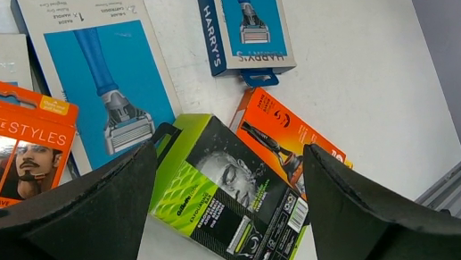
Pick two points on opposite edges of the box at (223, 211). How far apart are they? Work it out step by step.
Real size ≈ 9.4 cm
Edges: (203, 246), (257, 156)
Apparent size = √((257 − 203)² + (246 − 156)²) = 105 px
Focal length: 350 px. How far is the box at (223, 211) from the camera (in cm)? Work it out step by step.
Depth = focal length × real size / apparent size = 350 × 9.4 / 105 = 31.3 cm
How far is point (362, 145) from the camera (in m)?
0.565
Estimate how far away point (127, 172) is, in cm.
11.3
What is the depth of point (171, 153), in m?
0.296
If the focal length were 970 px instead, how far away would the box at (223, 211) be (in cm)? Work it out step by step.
Depth = focal length × real size / apparent size = 970 × 9.4 / 105 = 86.8 cm
